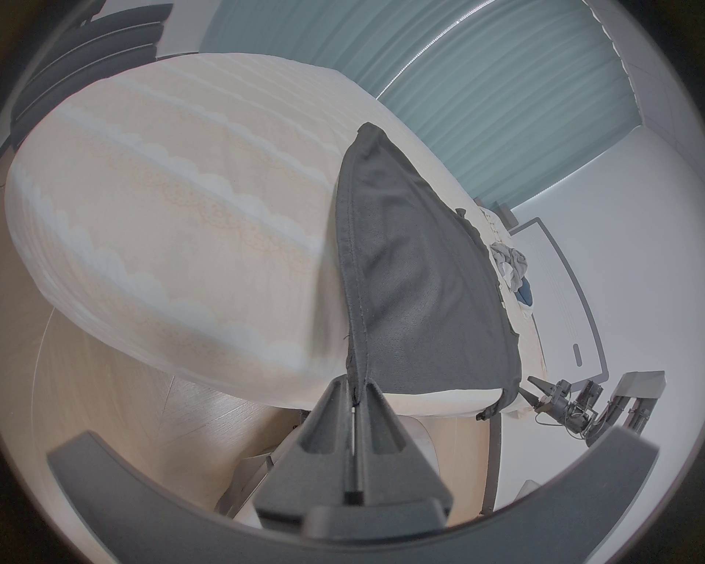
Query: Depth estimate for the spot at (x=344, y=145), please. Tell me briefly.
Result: 24cm or so.
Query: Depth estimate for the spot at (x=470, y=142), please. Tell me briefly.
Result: 120cm or so.
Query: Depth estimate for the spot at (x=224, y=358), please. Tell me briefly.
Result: 9cm or so.
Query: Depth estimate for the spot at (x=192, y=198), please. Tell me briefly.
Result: 9cm or so.
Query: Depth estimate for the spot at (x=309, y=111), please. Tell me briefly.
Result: 24cm or so.
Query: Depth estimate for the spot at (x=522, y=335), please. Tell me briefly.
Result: 61cm or so.
